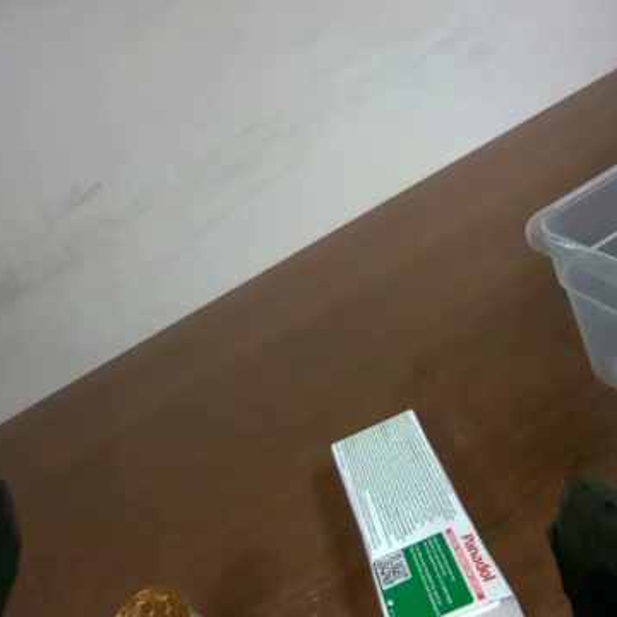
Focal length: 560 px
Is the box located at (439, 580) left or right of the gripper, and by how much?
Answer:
Right 0.061 meters.
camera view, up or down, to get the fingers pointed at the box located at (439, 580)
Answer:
Down.
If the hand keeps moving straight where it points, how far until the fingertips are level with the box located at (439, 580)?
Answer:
0.084 meters.
